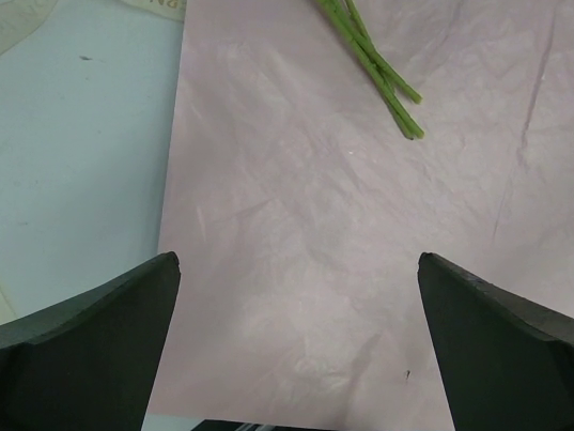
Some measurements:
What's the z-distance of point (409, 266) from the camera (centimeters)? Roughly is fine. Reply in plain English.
About 34 centimetres.
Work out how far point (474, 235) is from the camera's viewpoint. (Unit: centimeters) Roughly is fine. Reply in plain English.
Around 35 centimetres.
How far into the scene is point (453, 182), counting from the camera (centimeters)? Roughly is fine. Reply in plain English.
Depth: 33 centimetres.
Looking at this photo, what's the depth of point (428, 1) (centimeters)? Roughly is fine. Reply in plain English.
About 30 centimetres from the camera.
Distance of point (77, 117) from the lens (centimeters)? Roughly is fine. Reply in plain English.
It's 30 centimetres away.
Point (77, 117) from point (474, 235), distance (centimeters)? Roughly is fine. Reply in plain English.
Estimated: 32 centimetres.
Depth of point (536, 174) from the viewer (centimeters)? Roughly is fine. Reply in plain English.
That's 34 centimetres.
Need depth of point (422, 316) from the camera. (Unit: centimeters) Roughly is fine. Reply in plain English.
The depth is 36 centimetres.
